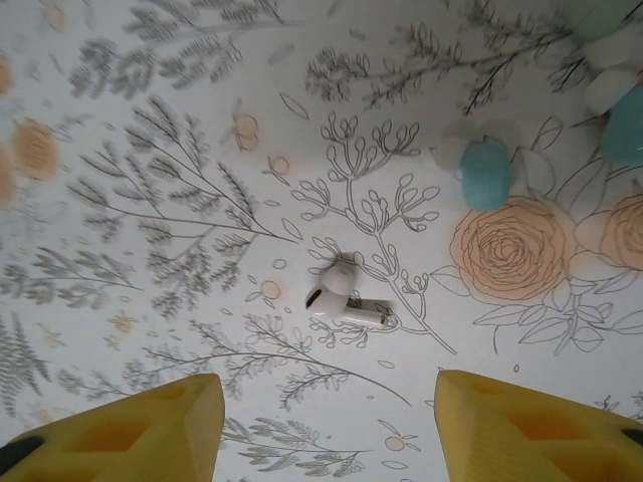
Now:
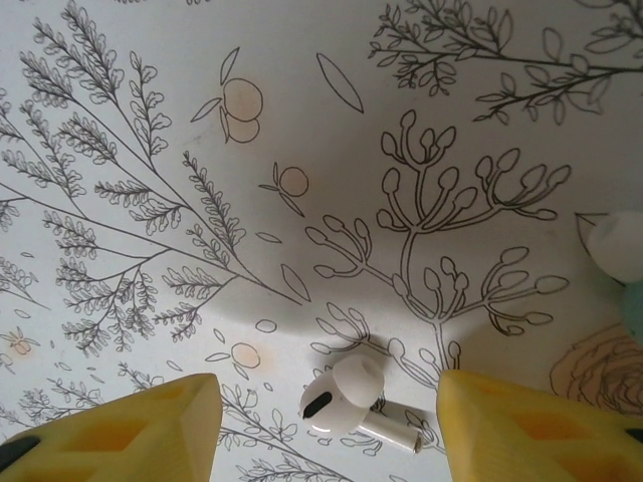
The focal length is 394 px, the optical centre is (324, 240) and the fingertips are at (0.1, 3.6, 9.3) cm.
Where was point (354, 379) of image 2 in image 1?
[333, 277]
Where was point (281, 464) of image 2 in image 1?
[306, 374]
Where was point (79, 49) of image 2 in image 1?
[157, 118]
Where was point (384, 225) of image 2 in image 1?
[333, 179]
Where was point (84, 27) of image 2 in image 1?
[159, 105]
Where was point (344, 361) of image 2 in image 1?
[328, 271]
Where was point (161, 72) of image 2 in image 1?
[201, 121]
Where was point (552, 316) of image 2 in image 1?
[437, 212]
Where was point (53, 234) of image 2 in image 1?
[144, 234]
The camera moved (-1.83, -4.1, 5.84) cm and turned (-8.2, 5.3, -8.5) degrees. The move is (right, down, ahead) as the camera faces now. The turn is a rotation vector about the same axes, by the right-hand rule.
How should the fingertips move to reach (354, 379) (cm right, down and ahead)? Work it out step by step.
Same point in image 1: (333, 277)
Lens distortion: small
Without the rotation = (333, 277) rotated by (8.2, -5.3, 8.5) degrees = (295, 219)
Parallax in y = 219 - 379 = -160 px
Pixels from centre = 219 - 240 = -21 px
Depth = (focal length * move down - pixels from centre * move ahead) / parallax = (394 * (-4.1) - (-21) * 5.84) / (-160) = (-1615.4 - (-122.64)) / (-160) = -1492.76 / (-160) = 9.3 cm
Right of the camera = (x - centre x) * depth / focal length = (354 - 324) * 9.3 / 394 = 0.7 cm
Down from the camera = (y - centre y) * depth / focal length = (379 - 240) * 9.3 / 394 = 3.3 cm
Offset = (right, down, depth) - fingertips = (0.7, 3.3, 9.3) - (0.1, 3.6, 9.3) = (0.6, -0.3, 0.0) cm
Between the fingers? yes
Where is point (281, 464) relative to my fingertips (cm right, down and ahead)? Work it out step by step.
Same point in image 1: (306, 374)
Lens distortion: small
Without the rotation = (306, 374) rotated by (8.2, -5.3, 8.5) degrees = (256, 308)
Parallax in y = 308 - 464 = -156 px
Pixels from centre = 308 - 240 = 68 px
Depth = (focal length * move down - pixels from centre * move ahead) / parallax = (394 * (-4.1) - 68 * 5.84) / (-156) = (-1615.4 - 397.12) / (-156) = -2012.52 / (-156) = 12.9 cm
Right of the camera = (x - centre x) * depth / focal length = (281 - 324) * 12.9 / 394 = -1.4 cm
Down from the camera = (y - centre y) * depth / focal length = (464 - 240) * 12.9 / 394 = 7.3 cm
Offset = (right, down, depth) - fingertips = (-1.4, 7.3, 12.9) - (0.1, 3.6, 9.3) = (-1.5, 3.7, 3.6) cm
Between the fingers? no
